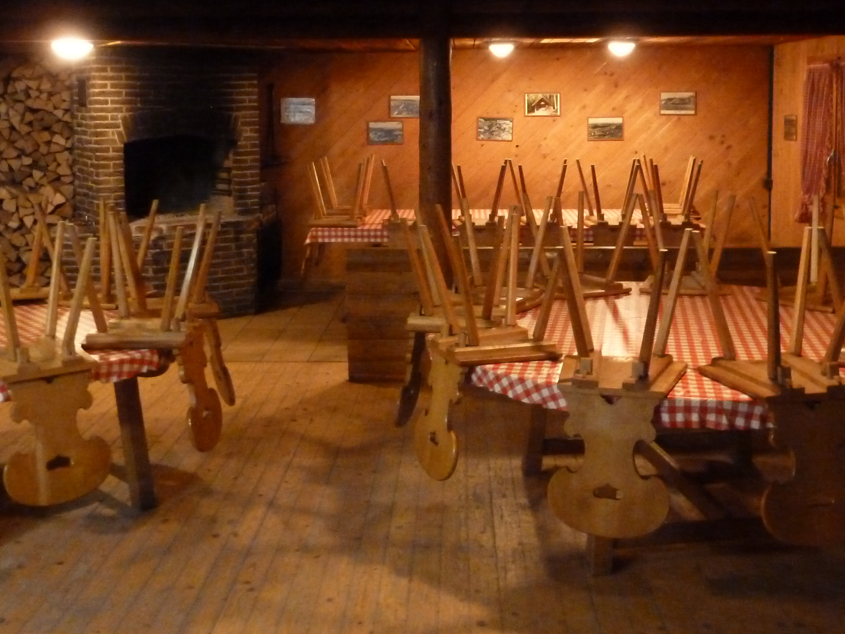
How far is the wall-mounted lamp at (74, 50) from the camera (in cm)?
640.0
